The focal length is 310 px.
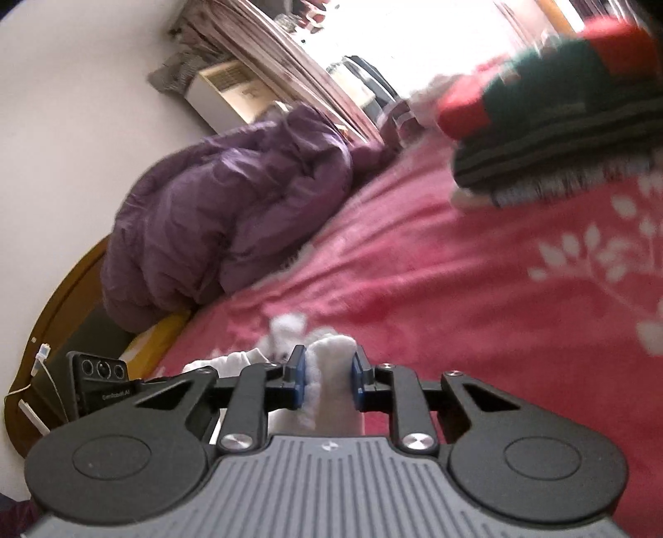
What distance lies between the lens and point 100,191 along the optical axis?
4.583 ft

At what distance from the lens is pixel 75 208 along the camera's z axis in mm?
1273

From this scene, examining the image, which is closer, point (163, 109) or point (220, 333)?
point (220, 333)

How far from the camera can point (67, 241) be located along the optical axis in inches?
48.01

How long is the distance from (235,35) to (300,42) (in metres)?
0.560

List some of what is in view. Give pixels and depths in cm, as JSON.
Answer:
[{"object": "purple duvet", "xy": [215, 207], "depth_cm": 69.3}]

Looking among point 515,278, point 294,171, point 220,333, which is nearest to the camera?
point 515,278

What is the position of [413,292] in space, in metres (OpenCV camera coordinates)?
(0.064, 0.009, 0.225)

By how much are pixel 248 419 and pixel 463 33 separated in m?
3.488

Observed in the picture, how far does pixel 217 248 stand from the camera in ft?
2.462

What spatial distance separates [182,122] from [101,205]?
0.895 m

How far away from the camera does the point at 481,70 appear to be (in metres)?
0.252

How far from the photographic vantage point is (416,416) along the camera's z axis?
6.8cm

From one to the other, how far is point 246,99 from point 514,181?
2.150 metres

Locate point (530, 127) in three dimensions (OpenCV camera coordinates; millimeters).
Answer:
(142, -108, 162)

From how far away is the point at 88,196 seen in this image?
1.339 meters

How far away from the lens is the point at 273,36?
166.6 centimetres

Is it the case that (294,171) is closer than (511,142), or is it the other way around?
(511,142)
